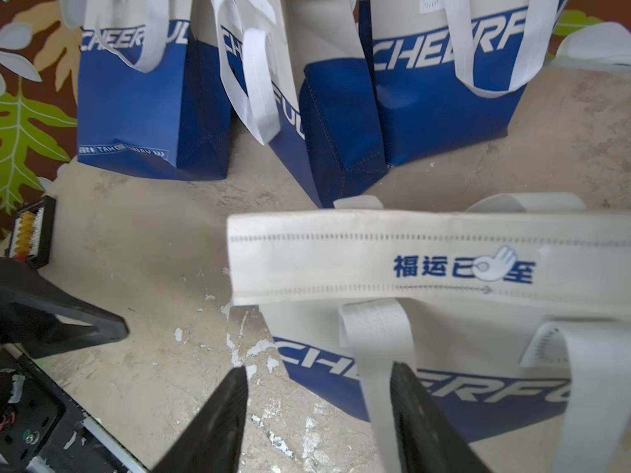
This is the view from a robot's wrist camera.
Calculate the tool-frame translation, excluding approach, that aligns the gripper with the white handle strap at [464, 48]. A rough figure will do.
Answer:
To center the white handle strap at [464, 48] on the tool axis, the gripper moves 5 inches to the right and 4 inches up.
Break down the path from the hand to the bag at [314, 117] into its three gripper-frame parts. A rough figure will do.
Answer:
0 inches to the left, 2 inches up and 9 inches forward to reach the bag at [314, 117].
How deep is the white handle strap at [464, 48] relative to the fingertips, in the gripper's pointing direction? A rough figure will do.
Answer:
10 inches along the approach axis.
